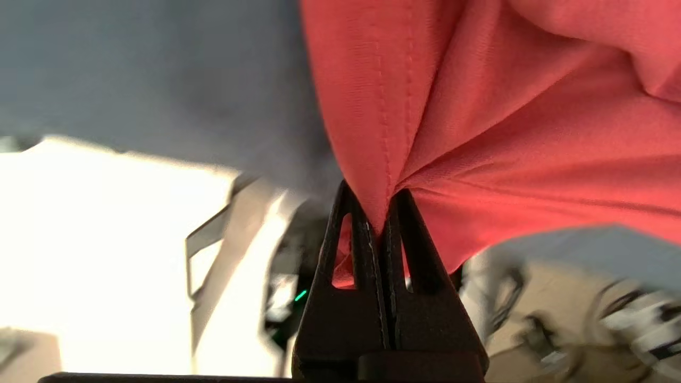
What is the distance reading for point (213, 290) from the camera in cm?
57.7

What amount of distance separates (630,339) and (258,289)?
3.613 feet

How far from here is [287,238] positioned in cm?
53.7

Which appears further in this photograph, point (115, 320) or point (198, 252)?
point (115, 320)

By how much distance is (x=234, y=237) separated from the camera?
0.52 metres

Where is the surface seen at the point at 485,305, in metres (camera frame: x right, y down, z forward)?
(0.248, 0.188, 0.585)

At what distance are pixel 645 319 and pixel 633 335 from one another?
0.07m

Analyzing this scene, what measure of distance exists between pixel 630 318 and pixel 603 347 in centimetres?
15.7

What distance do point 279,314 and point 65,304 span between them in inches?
26.54

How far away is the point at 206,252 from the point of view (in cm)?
54.9

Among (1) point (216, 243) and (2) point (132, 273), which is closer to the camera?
(1) point (216, 243)

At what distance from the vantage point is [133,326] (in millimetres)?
937

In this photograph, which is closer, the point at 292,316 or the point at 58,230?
the point at 292,316

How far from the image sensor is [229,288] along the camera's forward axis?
1.839 feet

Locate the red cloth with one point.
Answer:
[478,106]

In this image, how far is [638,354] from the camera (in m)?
1.00

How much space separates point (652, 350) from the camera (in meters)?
0.96

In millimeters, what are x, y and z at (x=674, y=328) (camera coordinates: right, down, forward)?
(911, 363, 930)
